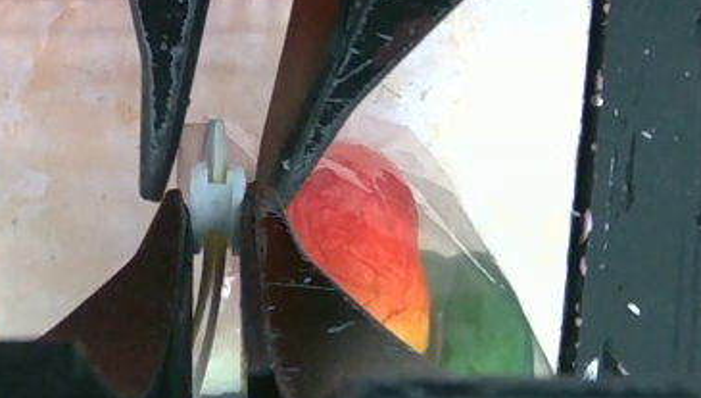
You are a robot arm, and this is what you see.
depth from camera for the zipper at pixel (x=214, y=191)
=> 13.4 centimetres.
camera to the red fruit at pixel (x=358, y=223) distance pls
=> 26.1 centimetres.
Which is the more faraway one, point (x=680, y=95) or point (x=427, y=237)?
=> Point (x=680, y=95).
In this image, is point (x=628, y=6) over 80 centimetres away from the camera?
=> No.
How far from the red fruit at pixel (x=358, y=223) is point (x=628, y=6)?
=> 21.7 centimetres.
distance camera point (x=363, y=68)
=> 13.5 centimetres.
How far would I have to move to get from the zipper at pixel (x=214, y=191) to point (x=363, y=68) in a straight line?
=> 3.1 centimetres.
